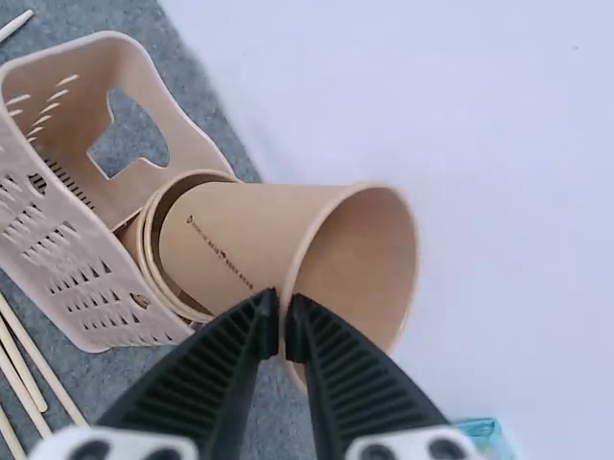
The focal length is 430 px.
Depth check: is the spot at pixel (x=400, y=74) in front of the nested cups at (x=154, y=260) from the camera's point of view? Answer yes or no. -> no
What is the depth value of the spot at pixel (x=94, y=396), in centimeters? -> The camera is 30.2 cm from the spot at pixel (x=94, y=396).
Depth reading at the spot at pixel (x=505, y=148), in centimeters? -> Looks like 35.1 cm.
